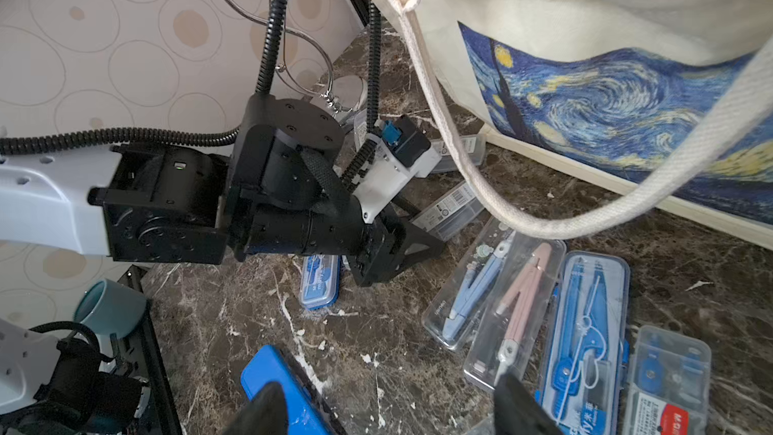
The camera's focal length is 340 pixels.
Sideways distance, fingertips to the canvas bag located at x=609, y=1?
99 mm to the right

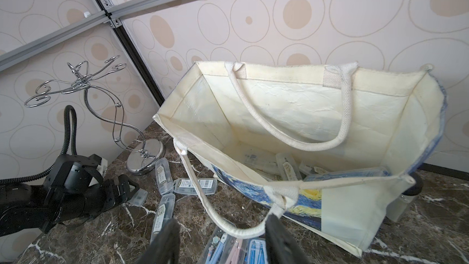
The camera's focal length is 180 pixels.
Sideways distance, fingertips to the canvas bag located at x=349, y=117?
181 mm to the right

